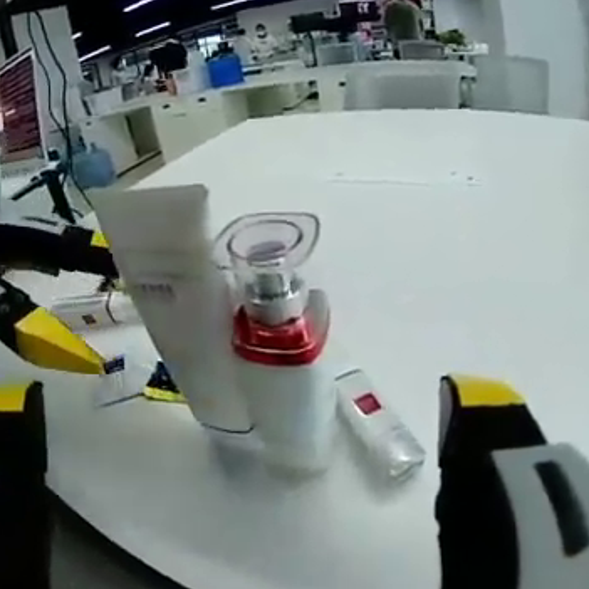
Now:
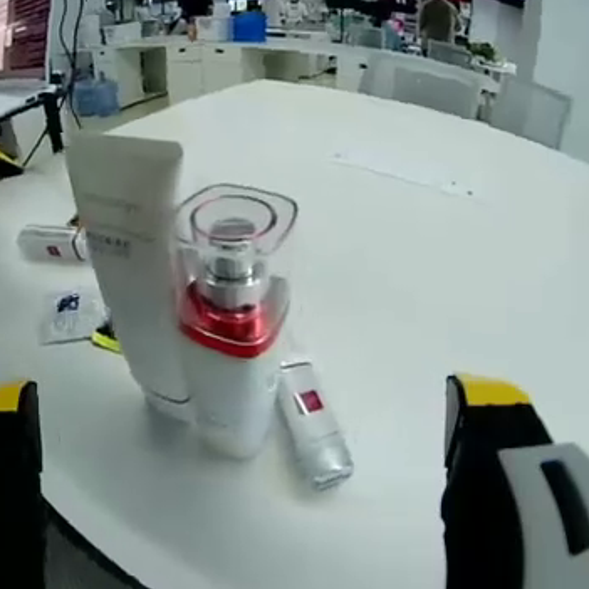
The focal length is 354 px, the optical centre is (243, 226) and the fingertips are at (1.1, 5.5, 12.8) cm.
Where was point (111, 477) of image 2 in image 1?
[188, 517]
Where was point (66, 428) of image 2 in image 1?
[131, 479]
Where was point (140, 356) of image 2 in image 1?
[199, 396]
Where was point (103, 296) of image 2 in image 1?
[153, 343]
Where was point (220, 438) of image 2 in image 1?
[288, 456]
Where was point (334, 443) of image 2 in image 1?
[398, 437]
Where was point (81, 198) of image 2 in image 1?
[119, 254]
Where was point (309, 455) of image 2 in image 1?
[379, 452]
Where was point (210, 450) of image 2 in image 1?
[280, 471]
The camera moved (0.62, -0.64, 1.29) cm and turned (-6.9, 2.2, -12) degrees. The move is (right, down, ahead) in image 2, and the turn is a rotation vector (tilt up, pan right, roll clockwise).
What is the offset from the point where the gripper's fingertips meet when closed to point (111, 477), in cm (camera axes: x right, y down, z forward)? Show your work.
Match in image 1: (188, 517)
Lens distortion: too large to triangulate
Depth by eye ~ 16.7 cm
Right of the camera ~ -8.2 cm
Down from the camera ~ 15.6 cm
Offset = (right, down, depth) - fingertips = (-8.2, 15.6, 16.7) - (1.1, 5.5, 12.8) = (-9.3, 10.1, 3.9) cm
Would closing now pinch that exact spot? no
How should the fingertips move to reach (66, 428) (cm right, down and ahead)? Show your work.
Match in image 1: (131, 479)
Lens distortion: too large to triangulate
Depth by eye ~ 19.2 cm
Right of the camera ~ -12.2 cm
Down from the camera ~ 14.0 cm
Offset = (right, down, depth) - fingertips = (-12.2, 14.0, 19.2) - (1.1, 5.5, 12.8) = (-13.3, 8.5, 6.4) cm
Would closing now pinch that exact spot? no
